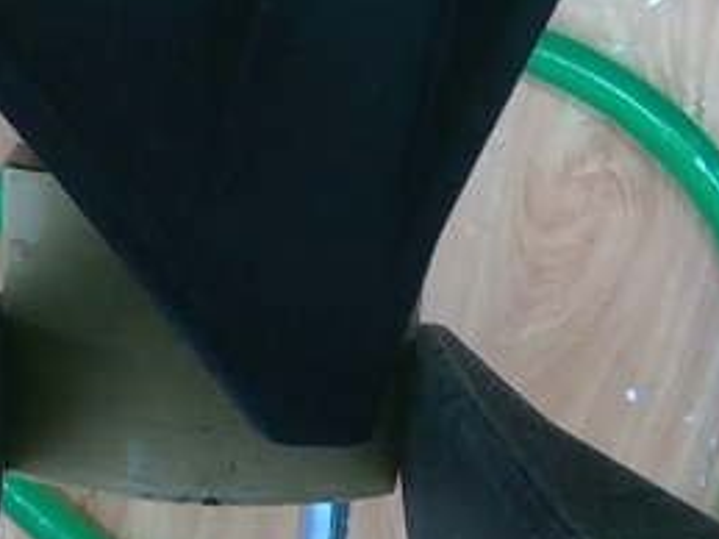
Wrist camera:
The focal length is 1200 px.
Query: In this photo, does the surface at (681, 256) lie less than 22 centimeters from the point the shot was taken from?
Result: No
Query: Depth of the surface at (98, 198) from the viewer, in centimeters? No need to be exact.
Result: 11 centimeters
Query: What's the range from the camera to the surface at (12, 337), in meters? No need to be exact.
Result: 0.13 meters
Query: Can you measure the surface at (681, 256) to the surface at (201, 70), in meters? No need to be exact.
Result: 0.21 meters
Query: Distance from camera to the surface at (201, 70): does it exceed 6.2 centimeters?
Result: Yes
